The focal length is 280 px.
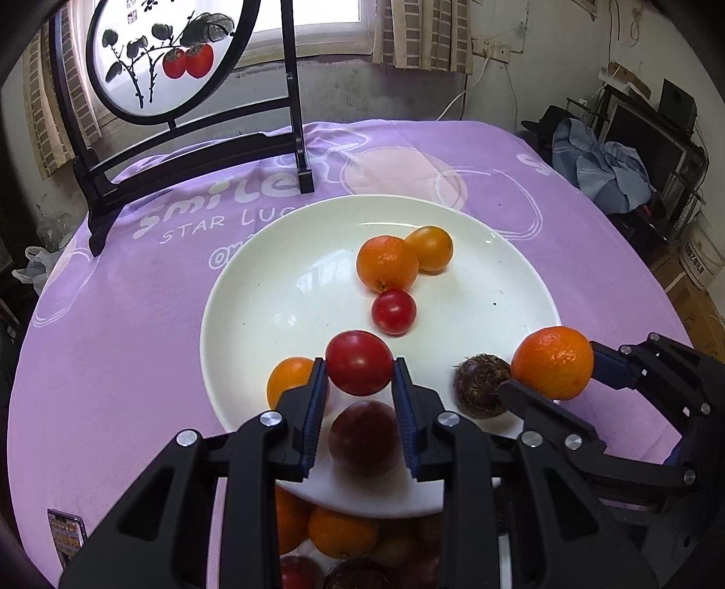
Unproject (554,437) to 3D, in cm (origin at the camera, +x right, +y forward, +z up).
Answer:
(7.6, 7.8, -5.4)

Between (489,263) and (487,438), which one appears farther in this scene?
(489,263)

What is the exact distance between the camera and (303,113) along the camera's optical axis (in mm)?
811

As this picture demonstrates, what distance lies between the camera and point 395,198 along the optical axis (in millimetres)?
254

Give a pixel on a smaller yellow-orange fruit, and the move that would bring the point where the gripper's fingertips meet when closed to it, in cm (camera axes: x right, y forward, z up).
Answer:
[431,248], offset (5.8, 8.1, 7.4)

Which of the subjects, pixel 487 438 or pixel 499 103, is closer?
pixel 487 438

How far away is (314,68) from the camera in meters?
0.682

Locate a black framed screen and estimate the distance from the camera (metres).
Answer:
(190, 91), 0.219 metres

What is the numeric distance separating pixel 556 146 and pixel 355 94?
755 millimetres

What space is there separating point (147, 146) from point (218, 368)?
0.341 meters

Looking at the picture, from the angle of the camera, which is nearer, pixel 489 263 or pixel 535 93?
pixel 489 263

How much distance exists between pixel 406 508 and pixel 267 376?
11.9cm

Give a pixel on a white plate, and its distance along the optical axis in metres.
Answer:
[290,290], 0.219 metres

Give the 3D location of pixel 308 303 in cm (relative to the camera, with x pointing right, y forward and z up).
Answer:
(-3.8, 21.2, -0.4)

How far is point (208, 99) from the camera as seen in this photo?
65.9 cm

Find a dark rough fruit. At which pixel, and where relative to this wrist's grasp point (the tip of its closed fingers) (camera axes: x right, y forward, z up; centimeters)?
(481, 385), offset (7.3, 1.8, -1.7)

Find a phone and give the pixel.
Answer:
[66, 534]

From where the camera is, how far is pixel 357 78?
2.428ft

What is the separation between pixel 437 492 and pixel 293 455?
93 millimetres

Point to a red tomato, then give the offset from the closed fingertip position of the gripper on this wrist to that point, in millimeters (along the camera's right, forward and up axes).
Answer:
[394,312], offset (24, 48, 26)

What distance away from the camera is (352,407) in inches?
5.12

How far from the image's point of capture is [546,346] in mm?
100

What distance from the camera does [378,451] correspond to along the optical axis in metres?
0.117
